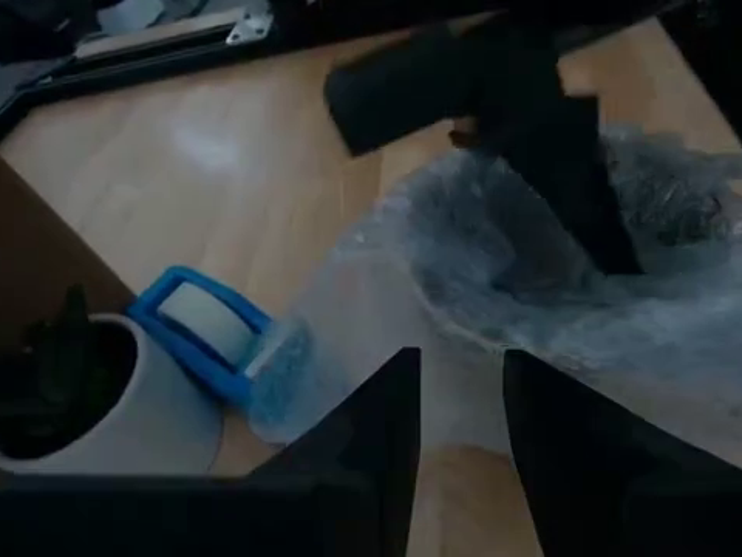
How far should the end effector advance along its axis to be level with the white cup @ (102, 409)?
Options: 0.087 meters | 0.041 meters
0.087 meters
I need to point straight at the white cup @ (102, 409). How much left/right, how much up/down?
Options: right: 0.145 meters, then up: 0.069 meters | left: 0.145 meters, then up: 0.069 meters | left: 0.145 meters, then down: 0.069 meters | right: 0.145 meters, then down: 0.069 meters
left: 0.145 meters, then down: 0.069 meters
